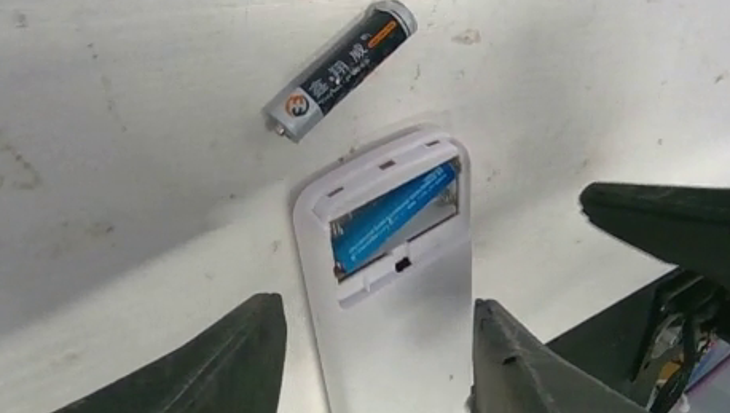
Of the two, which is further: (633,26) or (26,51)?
(633,26)

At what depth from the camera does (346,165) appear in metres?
0.185

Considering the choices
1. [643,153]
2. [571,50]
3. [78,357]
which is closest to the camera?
[78,357]

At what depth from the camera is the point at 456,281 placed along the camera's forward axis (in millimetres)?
220

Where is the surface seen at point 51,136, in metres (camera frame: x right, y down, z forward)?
(-0.061, -0.014, 0.137)

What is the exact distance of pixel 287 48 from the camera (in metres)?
0.161

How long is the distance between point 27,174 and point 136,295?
0.134 ft

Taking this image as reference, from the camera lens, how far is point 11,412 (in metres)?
0.160

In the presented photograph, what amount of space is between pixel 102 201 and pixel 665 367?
0.402 metres

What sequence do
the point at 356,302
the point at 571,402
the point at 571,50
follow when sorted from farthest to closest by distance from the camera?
the point at 571,50 > the point at 356,302 > the point at 571,402

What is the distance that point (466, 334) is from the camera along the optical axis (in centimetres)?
24.0

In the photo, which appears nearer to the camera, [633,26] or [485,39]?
[485,39]

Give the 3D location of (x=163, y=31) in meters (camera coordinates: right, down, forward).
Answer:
(-0.040, -0.035, 0.142)

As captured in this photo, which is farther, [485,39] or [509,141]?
[509,141]

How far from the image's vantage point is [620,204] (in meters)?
0.183

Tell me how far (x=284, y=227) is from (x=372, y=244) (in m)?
0.024

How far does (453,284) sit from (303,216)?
6.6 centimetres

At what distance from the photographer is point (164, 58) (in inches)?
5.68

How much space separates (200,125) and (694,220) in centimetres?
12.3

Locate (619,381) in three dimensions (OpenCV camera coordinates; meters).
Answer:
(0.155, 0.107, 0.409)

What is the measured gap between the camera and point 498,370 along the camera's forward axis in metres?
0.106

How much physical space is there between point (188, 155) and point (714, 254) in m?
0.135

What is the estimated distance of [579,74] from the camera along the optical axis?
237 mm
